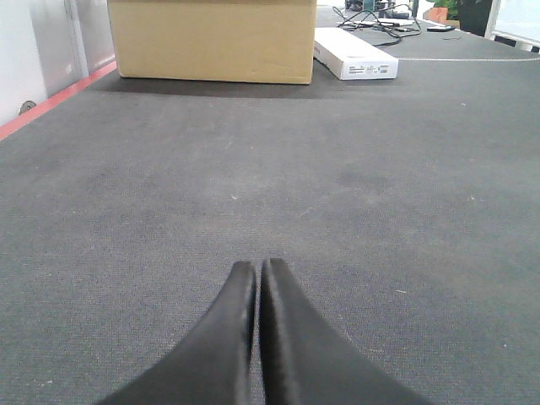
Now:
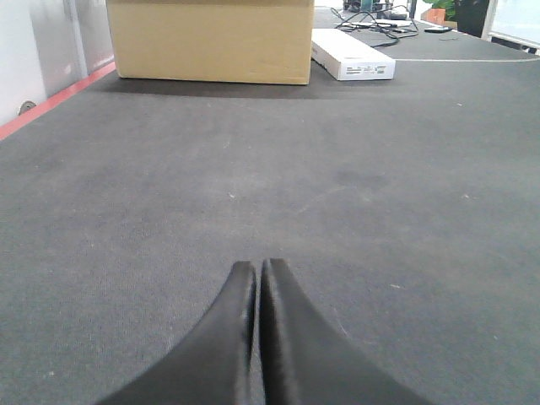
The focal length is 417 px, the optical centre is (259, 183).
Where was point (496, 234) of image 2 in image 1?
[503, 237]
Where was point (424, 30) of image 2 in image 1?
[427, 29]
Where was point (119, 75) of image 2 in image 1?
[120, 74]
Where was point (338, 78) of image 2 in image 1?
[341, 77]
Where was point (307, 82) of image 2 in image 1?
[309, 81]
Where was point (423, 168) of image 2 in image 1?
[428, 169]
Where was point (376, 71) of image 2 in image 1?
[379, 70]
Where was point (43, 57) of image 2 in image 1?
[43, 56]
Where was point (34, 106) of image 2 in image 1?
[34, 106]
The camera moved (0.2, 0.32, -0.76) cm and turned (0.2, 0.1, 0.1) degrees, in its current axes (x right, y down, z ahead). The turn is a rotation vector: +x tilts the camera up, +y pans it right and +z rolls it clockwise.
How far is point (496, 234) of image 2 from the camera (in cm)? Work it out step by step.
Match in image 1: (503, 237)
Lens distortion: small
Corrected for the turn = (503, 237) rotated by (-0.2, -0.1, -0.1) degrees = (502, 238)
Shift in x = 502 - 496 = 6 px, too small to triangulate
Estimated depth ≈ 43.1 cm
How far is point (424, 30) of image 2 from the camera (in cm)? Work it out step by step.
Match in image 1: (427, 29)
Lens distortion: small
Corrected for the turn = (427, 29) rotated by (-0.2, -0.1, -0.1) degrees = (426, 30)
Shift in x = 426 - 424 = 2 px, too small to triangulate
Estimated depth ≈ 182.9 cm
